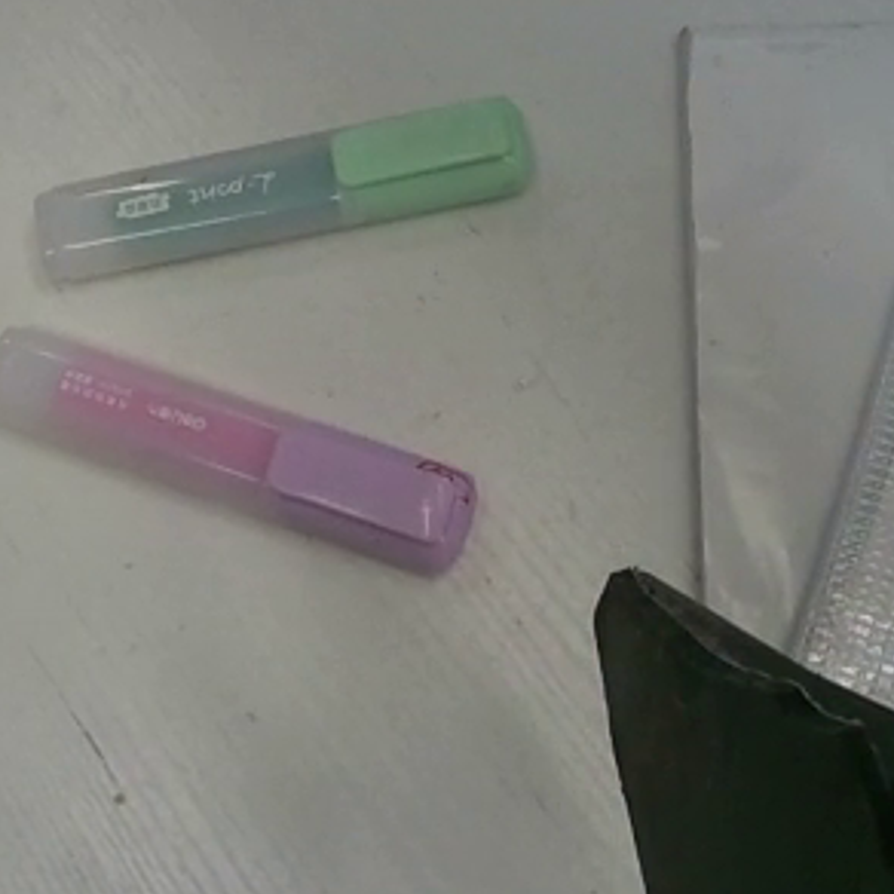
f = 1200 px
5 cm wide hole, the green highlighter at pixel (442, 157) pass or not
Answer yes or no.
Yes.
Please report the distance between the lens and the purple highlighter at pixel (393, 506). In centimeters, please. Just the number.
25.9
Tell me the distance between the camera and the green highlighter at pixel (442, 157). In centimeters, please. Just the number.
27.5
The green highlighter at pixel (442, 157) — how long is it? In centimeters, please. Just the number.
11.7
